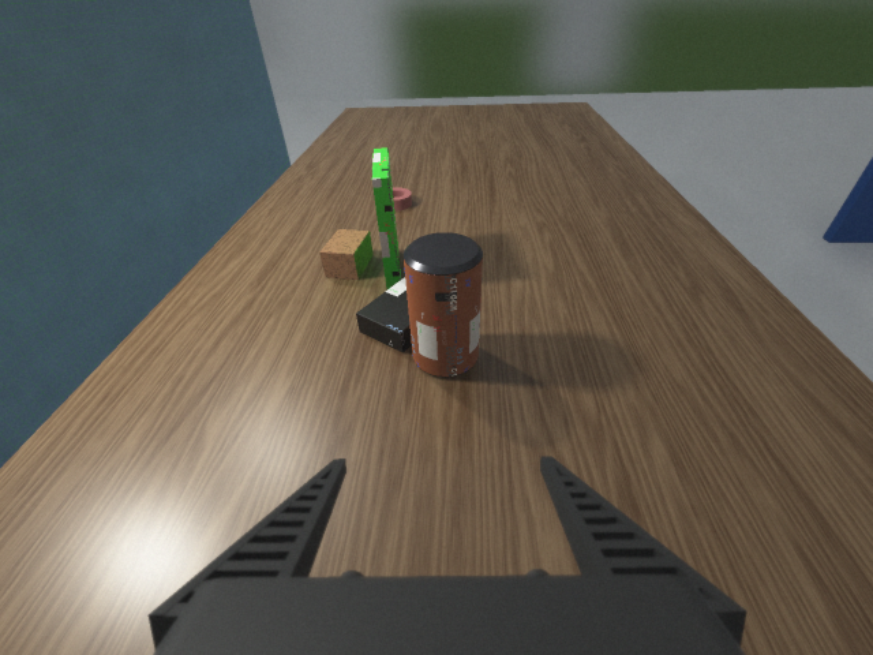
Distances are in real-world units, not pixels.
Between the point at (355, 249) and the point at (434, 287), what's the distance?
About 226 millimeters
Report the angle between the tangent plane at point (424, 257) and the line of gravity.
About 89°
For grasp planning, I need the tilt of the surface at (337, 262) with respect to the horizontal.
About 90°
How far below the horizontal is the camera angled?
About 40°
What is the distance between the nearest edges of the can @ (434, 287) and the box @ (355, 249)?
About 149 millimeters
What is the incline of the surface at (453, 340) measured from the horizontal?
About 90°
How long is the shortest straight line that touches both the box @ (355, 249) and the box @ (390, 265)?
About 18 millimeters
